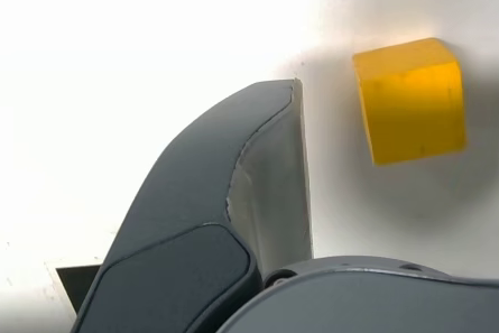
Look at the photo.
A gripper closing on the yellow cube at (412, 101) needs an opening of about 41 millimetres.
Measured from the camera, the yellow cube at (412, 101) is 178 millimetres away.
